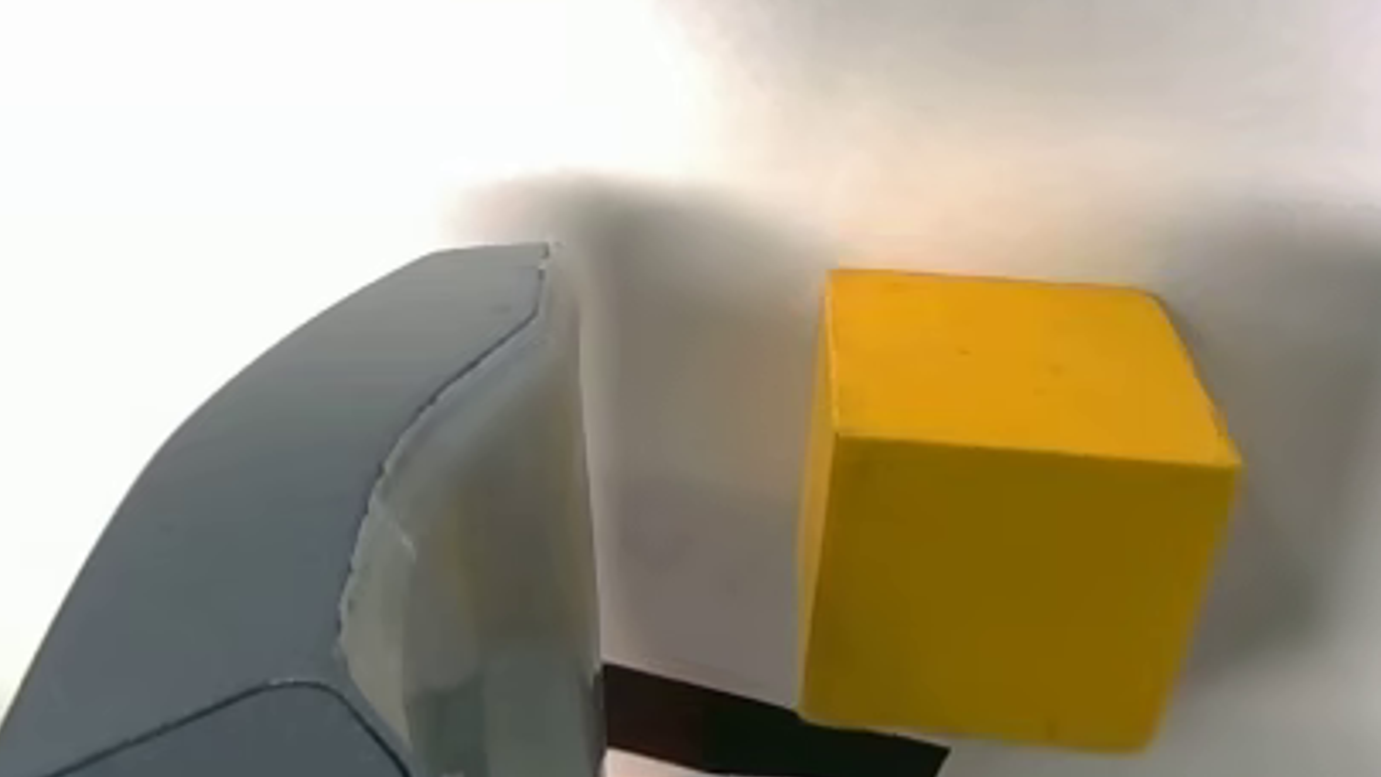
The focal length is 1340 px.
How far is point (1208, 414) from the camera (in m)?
0.140
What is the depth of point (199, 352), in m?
0.193
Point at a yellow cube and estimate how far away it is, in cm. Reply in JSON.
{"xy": [1024, 465], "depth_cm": 13.5}
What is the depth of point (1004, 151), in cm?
15.8
